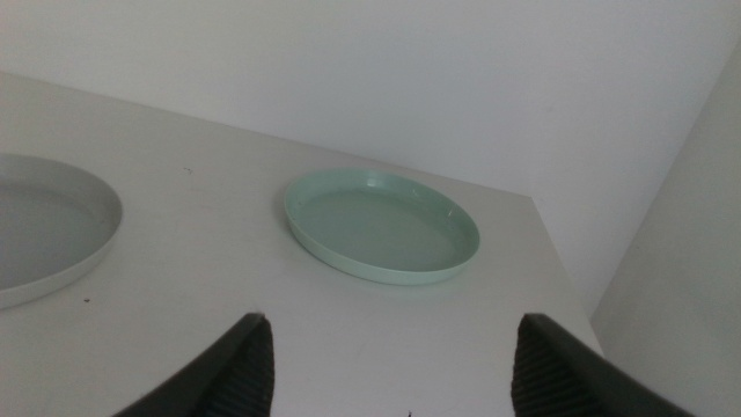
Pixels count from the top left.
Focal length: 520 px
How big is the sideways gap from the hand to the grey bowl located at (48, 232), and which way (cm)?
24.4 cm to the left, approximately.
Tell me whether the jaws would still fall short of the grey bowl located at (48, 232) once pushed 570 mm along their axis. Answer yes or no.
No
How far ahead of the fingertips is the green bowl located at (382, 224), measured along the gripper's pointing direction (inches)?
It's 14.9 in.
